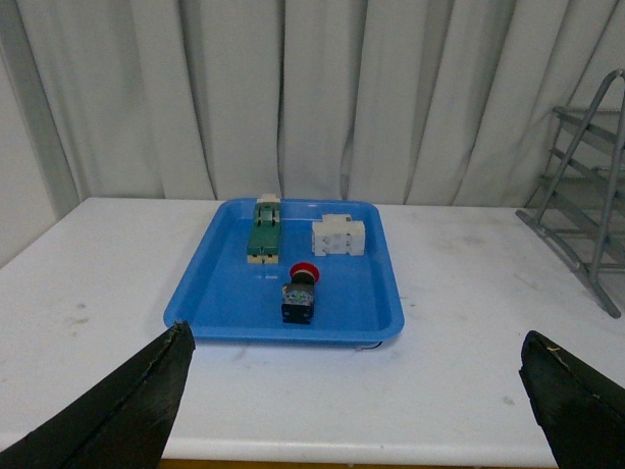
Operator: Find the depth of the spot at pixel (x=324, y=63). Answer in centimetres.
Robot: 60.5 centimetres
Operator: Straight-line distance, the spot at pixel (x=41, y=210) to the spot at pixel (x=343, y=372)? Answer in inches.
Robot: 21.9 inches
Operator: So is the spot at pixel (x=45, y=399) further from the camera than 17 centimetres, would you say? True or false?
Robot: True
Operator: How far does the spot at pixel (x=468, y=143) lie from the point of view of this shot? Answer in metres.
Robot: 0.679 metres
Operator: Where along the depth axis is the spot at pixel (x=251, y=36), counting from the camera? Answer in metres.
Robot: 0.587 metres
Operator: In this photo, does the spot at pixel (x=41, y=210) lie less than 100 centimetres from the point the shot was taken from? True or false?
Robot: True
